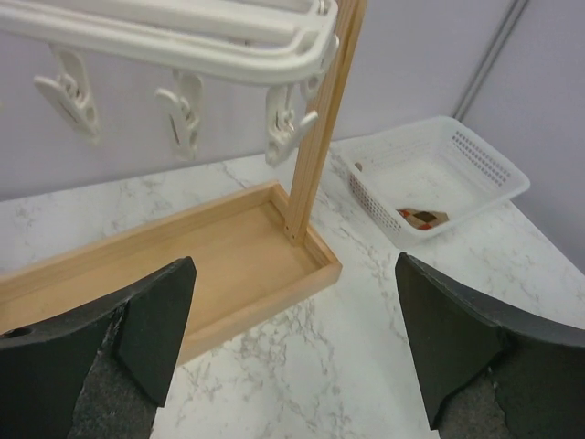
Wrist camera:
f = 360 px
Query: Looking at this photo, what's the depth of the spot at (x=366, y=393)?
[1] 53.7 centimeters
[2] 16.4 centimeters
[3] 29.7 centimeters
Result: [1] 53.7 centimeters
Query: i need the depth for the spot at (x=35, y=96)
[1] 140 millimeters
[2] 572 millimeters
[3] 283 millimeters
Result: [2] 572 millimeters
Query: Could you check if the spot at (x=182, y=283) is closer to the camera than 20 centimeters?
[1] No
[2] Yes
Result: [2] Yes
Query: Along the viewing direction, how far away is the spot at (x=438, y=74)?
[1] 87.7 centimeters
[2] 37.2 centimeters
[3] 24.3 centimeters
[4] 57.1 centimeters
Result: [1] 87.7 centimeters
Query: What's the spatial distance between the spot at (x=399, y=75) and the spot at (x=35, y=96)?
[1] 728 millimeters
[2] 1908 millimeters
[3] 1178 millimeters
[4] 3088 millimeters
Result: [1] 728 millimeters
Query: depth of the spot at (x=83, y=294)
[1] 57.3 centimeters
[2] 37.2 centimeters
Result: [1] 57.3 centimeters
